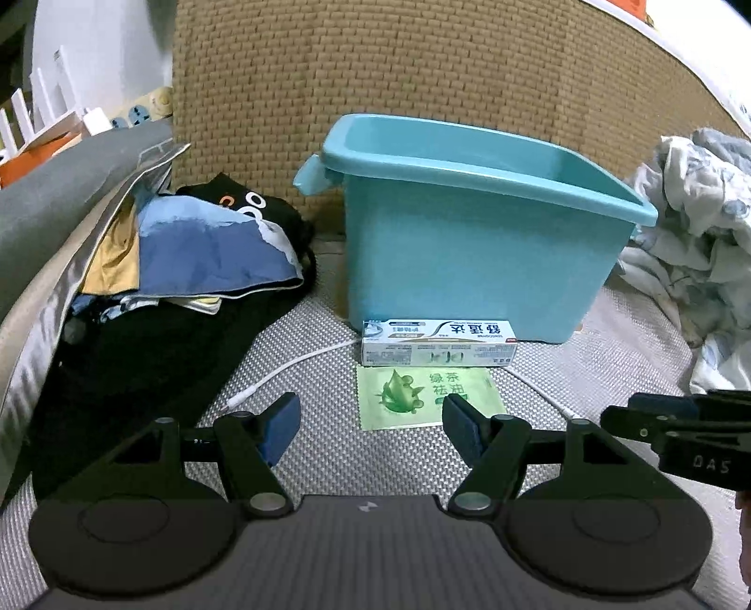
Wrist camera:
> In the photo, compared with the teal plastic bin at (x=468, y=223), is the woven headboard at (x=267, y=75) down or up?
1: up 2: down
1: up
> From where the camera sits, is the woven headboard at (x=267, y=75) farther or closer than the green sachet?
1: farther 2: closer
1: farther
> Is the teal plastic bin at (x=468, y=223) sitting left or right of the woven headboard at (x=267, y=75) in the photo?
1: left 2: right
2: right
> Moving the teal plastic bin at (x=468, y=223) toward the green sachet: up or down, as seen in the picture?
1: up 2: down
2: down
> Which way along the image's horizontal axis does the white toothpaste box at (x=405, y=341) need to go to meet the woven headboard at (x=267, y=75)? Pick left or right.
1: right 2: left
2: left
> Getting the woven headboard at (x=267, y=75) to the green sachet means moving it which way on screen, right or left?
1: right 2: left
1: right
> Imagine the robot picked up the teal plastic bin at (x=468, y=223) and placed it at the woven headboard at (x=267, y=75). Would it have moved the object closer to the camera or farther from the camera?
1: closer 2: farther
2: farther
